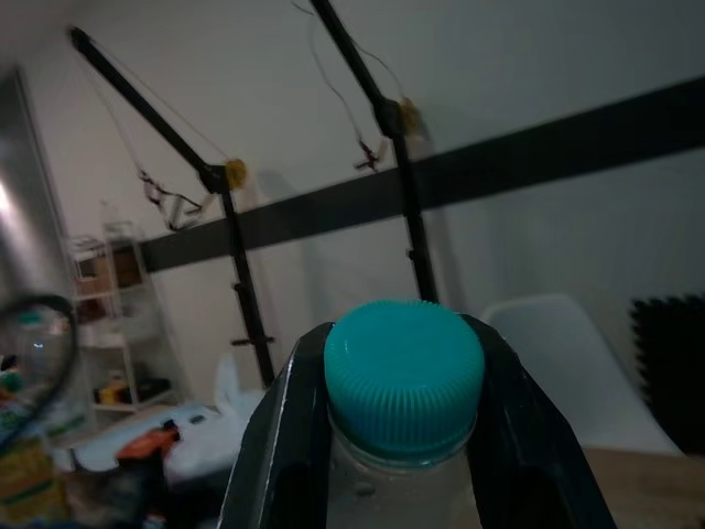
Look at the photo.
**Question:** what depth is the cap @ 403,374 at
A. 0.15 m
B. 0.08 m
**Answer:** B

**Question:** In this image, which is closer: the spot at pixel 227,384 or the spot at pixel 449,342?
A. the spot at pixel 449,342
B. the spot at pixel 227,384
**Answer:** A

**Question:** At what distance from the camera does the spot at pixel 329,382 appear?
A. 0.07 m
B. 0.03 m
C. 0.15 m
D. 0.32 m
**Answer:** A

**Question:** Distance of the spot at pixel 310,352 from the lens?
A. 0.09 m
B. 0.03 m
C. 0.05 m
D. 0.14 m
**Answer:** A

